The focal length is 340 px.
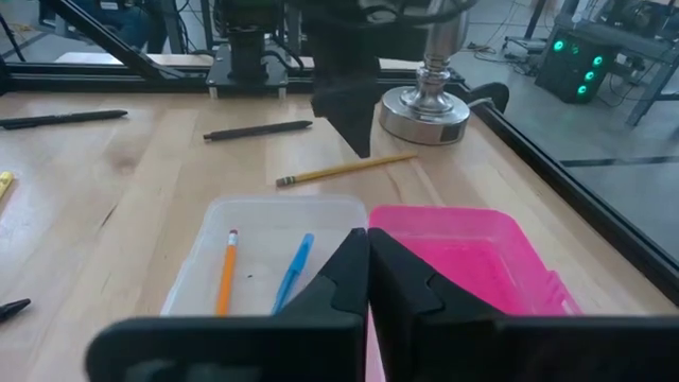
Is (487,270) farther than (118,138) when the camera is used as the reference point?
No

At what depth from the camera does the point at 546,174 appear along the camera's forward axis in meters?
0.42

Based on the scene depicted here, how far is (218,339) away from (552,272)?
288 millimetres

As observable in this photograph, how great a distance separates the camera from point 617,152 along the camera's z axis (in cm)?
236.0

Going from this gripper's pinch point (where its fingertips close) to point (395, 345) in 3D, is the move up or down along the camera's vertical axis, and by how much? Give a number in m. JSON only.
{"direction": "down", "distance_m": 0.018}

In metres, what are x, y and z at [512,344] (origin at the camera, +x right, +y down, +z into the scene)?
(0.018, 0.017, 0.036)

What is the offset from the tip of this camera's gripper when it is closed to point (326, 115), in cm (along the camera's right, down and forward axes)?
(-2.2, -8.1, 18.5)

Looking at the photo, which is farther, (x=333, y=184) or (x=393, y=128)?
(x=393, y=128)

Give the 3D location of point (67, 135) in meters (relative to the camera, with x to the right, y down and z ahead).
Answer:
(-0.338, -0.065, 0.423)

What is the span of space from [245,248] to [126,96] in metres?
0.38

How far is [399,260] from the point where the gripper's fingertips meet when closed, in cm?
2.8

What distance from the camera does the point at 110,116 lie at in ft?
1.51

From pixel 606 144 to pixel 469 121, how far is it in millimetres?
2557

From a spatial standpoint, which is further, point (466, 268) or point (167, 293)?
point (466, 268)

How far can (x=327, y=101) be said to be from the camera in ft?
0.94

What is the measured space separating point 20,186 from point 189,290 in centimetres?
24.6

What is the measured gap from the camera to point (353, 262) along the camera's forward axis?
3.11 inches

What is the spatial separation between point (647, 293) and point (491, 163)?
20.5 centimetres

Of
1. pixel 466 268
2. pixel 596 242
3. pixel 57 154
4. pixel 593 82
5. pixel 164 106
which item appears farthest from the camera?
pixel 593 82

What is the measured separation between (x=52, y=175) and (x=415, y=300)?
17.06 inches

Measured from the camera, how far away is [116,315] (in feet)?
0.80

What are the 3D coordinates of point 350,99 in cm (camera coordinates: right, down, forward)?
(0.9, -7.3, 28.5)

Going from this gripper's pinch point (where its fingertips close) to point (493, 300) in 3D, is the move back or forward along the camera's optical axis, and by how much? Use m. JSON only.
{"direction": "forward", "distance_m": 0.165}

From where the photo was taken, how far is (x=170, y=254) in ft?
0.95

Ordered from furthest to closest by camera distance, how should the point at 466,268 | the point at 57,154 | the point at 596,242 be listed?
1. the point at 57,154
2. the point at 596,242
3. the point at 466,268

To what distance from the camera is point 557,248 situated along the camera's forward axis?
1.077 ft

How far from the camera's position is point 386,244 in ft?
0.30
